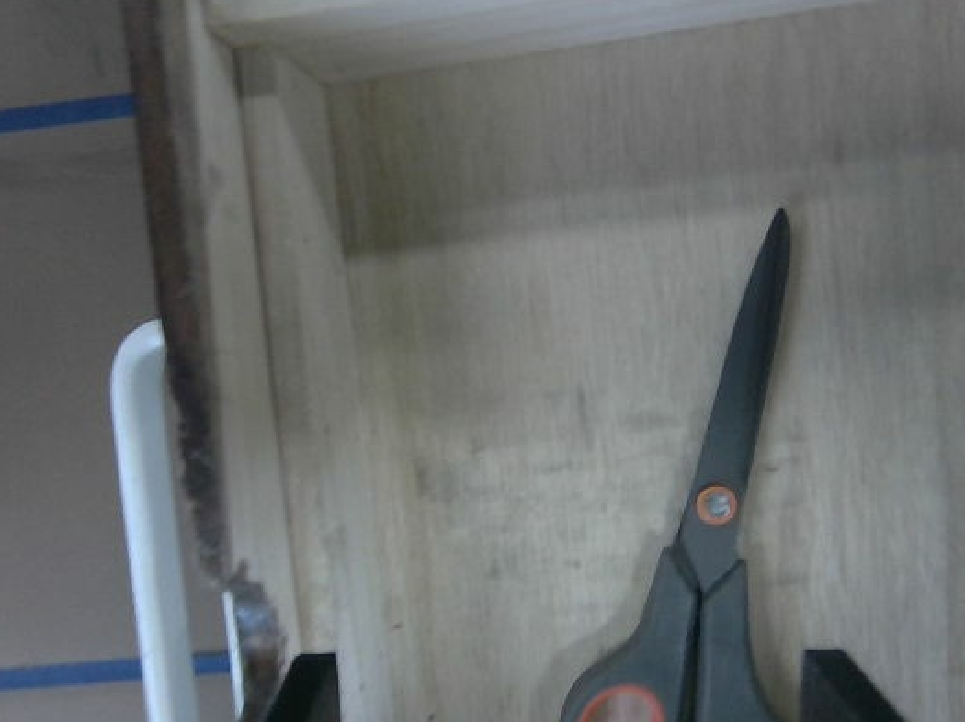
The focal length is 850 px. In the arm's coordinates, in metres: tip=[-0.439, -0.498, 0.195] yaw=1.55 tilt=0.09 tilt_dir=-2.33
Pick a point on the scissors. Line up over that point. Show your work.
Scissors: pixel (717, 535)
Where the gripper would land: (561, 559)
Error right in the picture ≈ 0.043 m
Error up in the picture ≈ 0.011 m
Picture right, in the arm's axes = (cos(yaw), sin(yaw)) = (cos(1.55), sin(1.55)) = (0.021, 1.000)
Picture up, in the arm's axes = (-sin(yaw), cos(yaw)) = (-1.000, 0.021)
Move = error right * picture right + error up * picture up = 0.043 * (0.021, 1.000) + 0.011 * (-1.000, 0.021) = (-0.010, 0.043) m
Target = tip + move = (-0.439, -0.498) + (-0.010, 0.043) = (-0.449, -0.455) m
Length of the move = sqrt((-0.010)^2 + 0.043^2) = 0.044 m
Lined up before moving (within 0.02 m)? 0.044 >= 0.02, so no
